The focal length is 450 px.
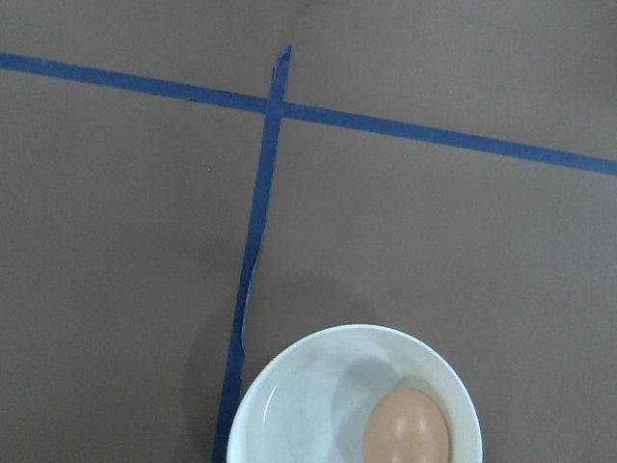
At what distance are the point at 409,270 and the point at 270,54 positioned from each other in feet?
0.51

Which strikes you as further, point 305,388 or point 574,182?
point 574,182

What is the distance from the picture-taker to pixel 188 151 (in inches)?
10.10

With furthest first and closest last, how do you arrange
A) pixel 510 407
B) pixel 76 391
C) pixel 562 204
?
pixel 562 204 > pixel 510 407 > pixel 76 391

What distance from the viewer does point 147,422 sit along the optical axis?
235 millimetres

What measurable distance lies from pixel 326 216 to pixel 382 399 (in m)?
0.10

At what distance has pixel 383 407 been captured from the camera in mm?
233

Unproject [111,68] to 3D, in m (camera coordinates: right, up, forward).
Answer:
(-0.113, 0.095, 0.257)

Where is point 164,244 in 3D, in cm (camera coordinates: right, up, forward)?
(-8.0, -0.6, 24.8)

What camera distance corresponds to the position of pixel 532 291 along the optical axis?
10.92 inches

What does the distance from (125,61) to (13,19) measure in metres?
0.07

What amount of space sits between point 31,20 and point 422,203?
0.821ft

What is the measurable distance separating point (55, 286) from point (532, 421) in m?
0.28

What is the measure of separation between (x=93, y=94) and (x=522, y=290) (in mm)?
278

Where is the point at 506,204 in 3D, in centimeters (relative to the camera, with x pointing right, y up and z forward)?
(12.4, 1.9, 28.2)

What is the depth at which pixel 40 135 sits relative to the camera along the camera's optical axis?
246mm

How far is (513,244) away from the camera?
0.28 metres

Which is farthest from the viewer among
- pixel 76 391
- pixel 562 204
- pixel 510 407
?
pixel 562 204

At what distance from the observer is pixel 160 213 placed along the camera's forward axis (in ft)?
0.82

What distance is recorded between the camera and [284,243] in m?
0.26

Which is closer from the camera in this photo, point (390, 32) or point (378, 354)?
point (378, 354)

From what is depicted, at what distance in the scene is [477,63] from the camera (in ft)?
0.95

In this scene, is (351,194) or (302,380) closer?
(302,380)
